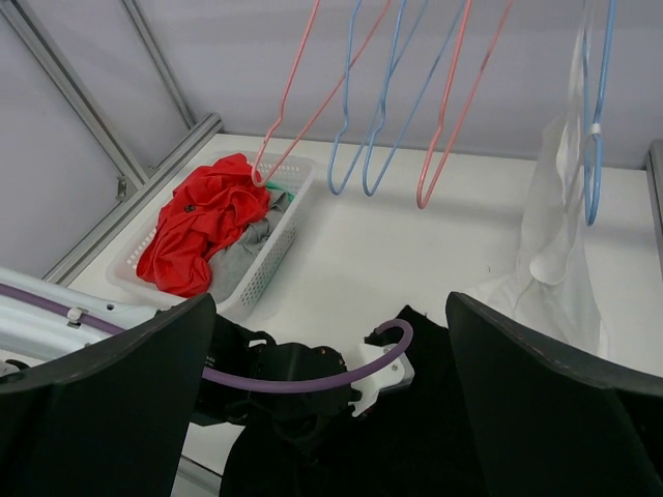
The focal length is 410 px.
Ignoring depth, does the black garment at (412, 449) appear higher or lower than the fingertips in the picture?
Lower

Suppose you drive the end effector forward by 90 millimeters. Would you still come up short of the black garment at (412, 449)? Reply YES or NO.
NO

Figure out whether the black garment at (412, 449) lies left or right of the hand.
Right

